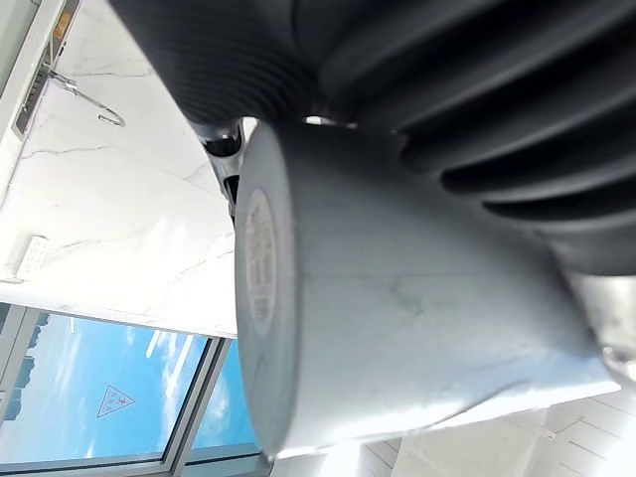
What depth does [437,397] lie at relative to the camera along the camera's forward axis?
6.6cm

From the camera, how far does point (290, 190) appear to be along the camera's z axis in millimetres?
62

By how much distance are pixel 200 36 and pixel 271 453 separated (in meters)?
0.091

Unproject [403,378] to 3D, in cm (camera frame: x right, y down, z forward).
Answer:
(1.6, 2.8, 6.3)

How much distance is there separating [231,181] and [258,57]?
5.5 centimetres

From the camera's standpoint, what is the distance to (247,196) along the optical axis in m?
0.084

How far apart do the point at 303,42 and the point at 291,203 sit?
34mm

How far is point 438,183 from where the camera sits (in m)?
0.067

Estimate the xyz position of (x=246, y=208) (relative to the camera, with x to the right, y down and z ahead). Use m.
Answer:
(-0.022, -0.010, 0.085)

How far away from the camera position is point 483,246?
6.6 centimetres

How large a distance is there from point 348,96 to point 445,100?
0.070 feet

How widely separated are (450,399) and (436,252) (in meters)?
0.033

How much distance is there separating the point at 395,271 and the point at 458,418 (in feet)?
0.129

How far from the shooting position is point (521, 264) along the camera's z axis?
68mm

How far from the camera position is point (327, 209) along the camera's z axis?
6.2 cm

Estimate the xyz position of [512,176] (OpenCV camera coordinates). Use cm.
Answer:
(3.7, -1.3, 5.9)

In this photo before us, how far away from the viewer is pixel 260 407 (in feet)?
0.248

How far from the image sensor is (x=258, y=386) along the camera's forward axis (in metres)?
0.077
